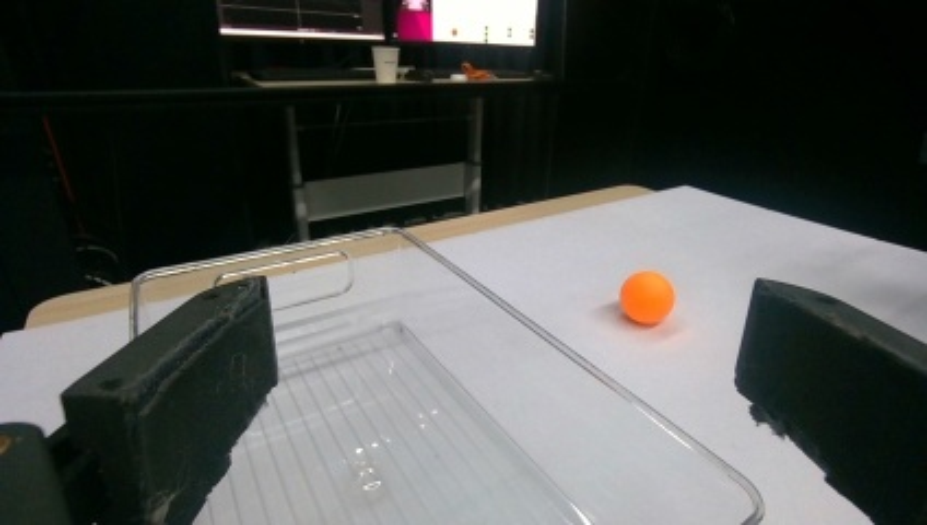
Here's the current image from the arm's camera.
Query: I'd like to know the width of the ball. (in cm) No need to be exact. Number only.
Result: 4
Query: Which is further into the scene, the tray or the ball?
Result: ball
